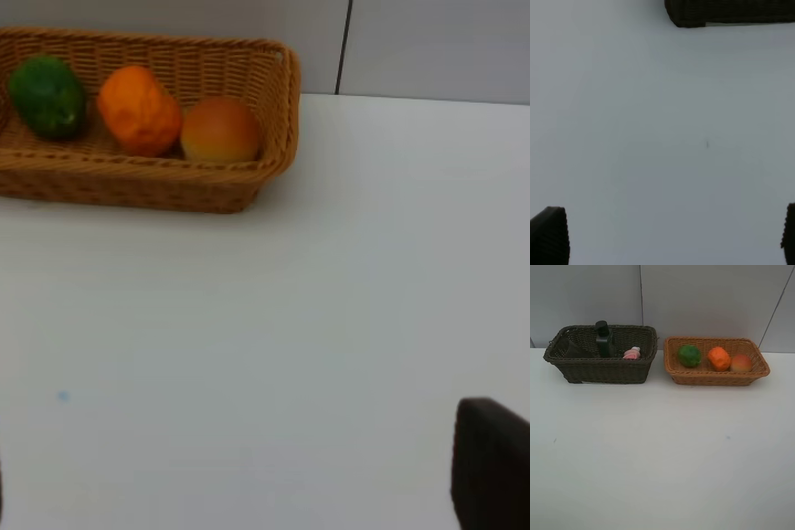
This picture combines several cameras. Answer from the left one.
How wide is the fruit seen at (47, 95), so I know how far to open the claw? Give it in cm. Round it.
Answer: 6
